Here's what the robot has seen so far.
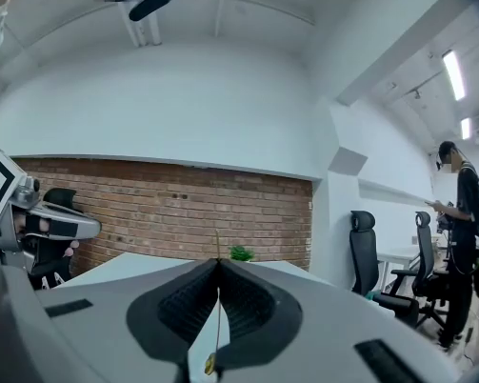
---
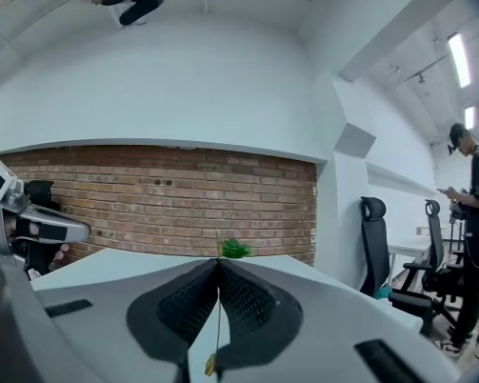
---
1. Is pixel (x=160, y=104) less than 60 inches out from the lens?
Yep.
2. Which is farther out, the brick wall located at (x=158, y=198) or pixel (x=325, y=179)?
Pixel (x=325, y=179).
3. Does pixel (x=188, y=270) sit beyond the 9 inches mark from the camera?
Nope.
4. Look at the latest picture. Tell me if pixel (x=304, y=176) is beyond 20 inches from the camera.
Yep.
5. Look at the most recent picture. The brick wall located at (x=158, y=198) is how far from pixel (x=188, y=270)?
32.0 inches.
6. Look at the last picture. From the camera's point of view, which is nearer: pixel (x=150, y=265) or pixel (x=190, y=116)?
Pixel (x=150, y=265).
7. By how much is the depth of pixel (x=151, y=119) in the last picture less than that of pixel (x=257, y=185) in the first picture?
16.8 inches.
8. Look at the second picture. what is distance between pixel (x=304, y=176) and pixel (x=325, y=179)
6.1 inches.
